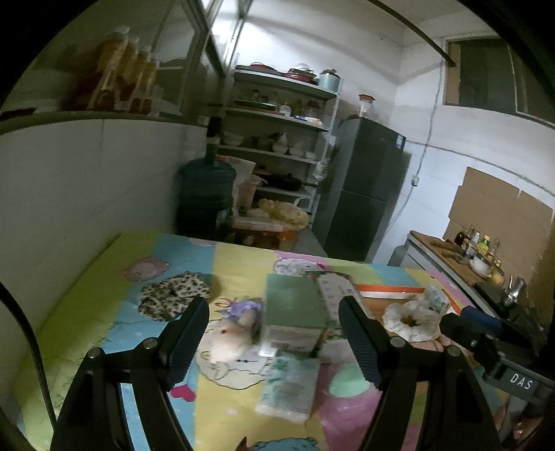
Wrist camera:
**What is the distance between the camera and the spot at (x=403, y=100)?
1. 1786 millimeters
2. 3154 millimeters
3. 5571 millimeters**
1

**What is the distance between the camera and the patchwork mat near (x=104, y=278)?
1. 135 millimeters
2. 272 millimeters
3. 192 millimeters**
2

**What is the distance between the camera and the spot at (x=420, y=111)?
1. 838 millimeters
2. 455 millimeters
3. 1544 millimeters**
3

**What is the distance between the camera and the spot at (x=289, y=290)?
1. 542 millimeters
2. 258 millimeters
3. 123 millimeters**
2

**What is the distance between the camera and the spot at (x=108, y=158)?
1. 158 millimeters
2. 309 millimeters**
2

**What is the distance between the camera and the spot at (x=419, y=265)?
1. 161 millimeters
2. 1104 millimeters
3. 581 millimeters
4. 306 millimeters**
2

